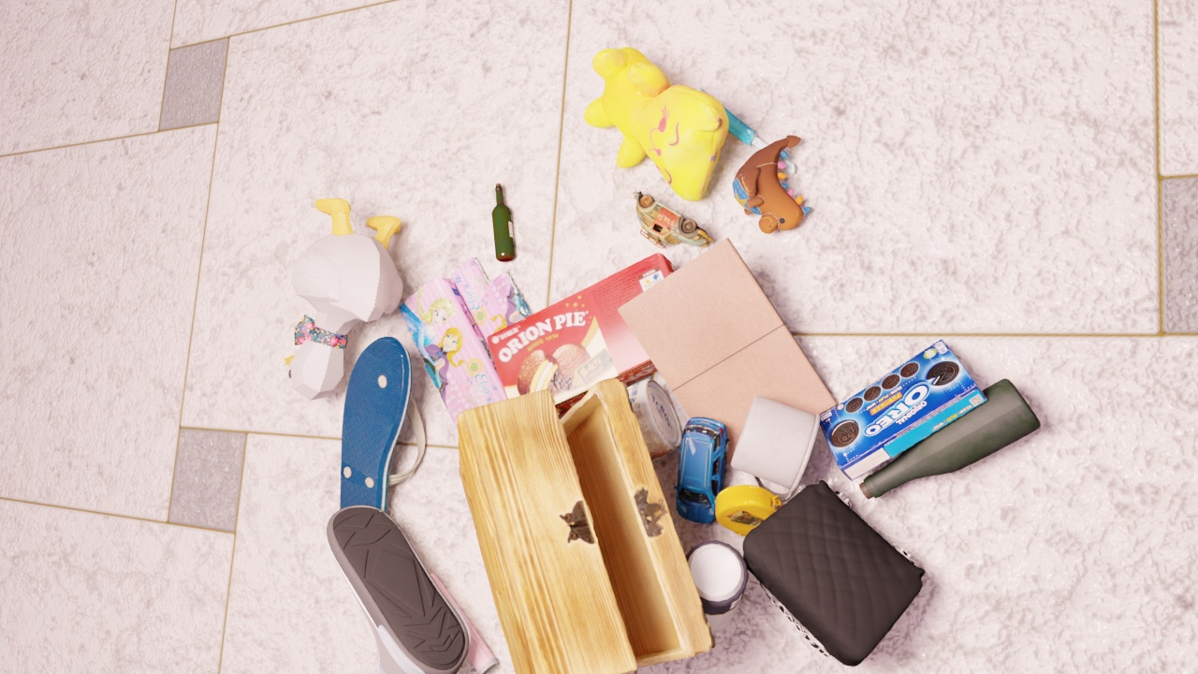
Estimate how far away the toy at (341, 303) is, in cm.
114.0
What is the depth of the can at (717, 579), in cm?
87.9
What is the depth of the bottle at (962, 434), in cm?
83.1
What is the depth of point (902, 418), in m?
0.832
